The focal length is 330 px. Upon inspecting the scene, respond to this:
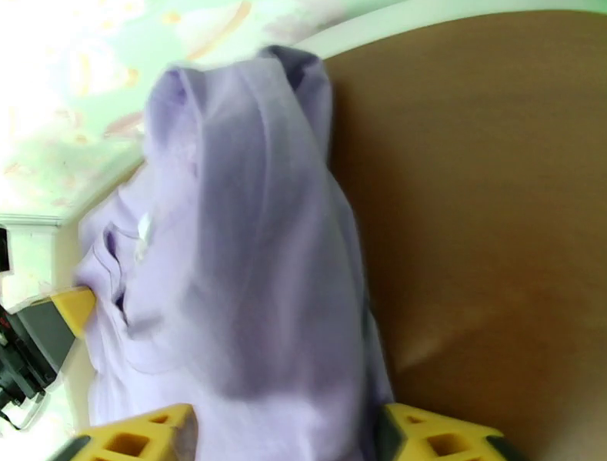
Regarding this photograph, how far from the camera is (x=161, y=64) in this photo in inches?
6.35

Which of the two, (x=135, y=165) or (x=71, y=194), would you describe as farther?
(x=71, y=194)

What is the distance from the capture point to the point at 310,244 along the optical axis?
0.080 m

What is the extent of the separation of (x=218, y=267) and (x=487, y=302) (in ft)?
0.246

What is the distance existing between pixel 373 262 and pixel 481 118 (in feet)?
0.193

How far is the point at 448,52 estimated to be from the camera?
3.49 inches

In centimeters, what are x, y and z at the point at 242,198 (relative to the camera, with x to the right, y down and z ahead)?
(-1.5, -0.8, 7.9)

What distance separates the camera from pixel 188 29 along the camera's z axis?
135mm

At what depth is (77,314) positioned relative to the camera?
0.185m

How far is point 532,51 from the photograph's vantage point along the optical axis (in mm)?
70

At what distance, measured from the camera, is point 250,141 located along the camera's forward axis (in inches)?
3.06

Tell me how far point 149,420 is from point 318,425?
47mm

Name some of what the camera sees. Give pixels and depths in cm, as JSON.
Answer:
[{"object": "shirt", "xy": [250, 249], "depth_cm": 8.1}]

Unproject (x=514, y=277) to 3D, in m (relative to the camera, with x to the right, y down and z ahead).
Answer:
(0.059, 0.012, 0.075)

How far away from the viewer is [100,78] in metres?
0.159

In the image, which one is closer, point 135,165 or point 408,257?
point 408,257

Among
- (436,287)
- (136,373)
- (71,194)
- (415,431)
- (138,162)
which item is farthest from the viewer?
(71,194)

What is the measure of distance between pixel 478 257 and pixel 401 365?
0.135 ft
